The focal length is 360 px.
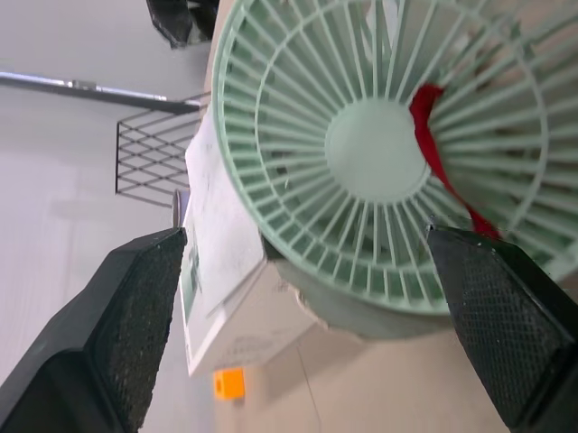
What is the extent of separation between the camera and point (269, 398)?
365 mm

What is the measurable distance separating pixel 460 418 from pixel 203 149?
0.753 feet

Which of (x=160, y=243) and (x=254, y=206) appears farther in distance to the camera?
(x=254, y=206)

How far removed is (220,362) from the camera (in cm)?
30.1

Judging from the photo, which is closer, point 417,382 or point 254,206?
point 254,206

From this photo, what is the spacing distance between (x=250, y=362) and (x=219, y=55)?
0.962 ft

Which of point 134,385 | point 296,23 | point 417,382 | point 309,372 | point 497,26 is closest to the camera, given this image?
point 134,385

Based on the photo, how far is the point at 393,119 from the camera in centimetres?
11.8

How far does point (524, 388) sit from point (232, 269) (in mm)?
157

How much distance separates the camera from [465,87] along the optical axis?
0.326 ft

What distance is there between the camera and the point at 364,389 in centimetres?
22.3

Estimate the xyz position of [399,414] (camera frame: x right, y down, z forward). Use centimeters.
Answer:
(6.1, 11.1, 19.3)

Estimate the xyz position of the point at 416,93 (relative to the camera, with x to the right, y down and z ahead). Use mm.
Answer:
(39, -37, 109)

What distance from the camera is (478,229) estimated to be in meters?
0.106

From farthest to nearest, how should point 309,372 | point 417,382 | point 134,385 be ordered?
point 309,372
point 417,382
point 134,385

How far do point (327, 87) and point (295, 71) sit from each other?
0.48 inches

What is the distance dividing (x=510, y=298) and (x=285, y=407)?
313mm

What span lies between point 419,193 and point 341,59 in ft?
0.166

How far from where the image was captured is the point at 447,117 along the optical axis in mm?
107

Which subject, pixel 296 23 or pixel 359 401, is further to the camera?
pixel 359 401

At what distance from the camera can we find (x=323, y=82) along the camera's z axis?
124 mm

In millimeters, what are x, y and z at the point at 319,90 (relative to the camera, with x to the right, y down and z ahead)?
(10, -43, 124)

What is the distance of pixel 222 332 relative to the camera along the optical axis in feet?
0.793
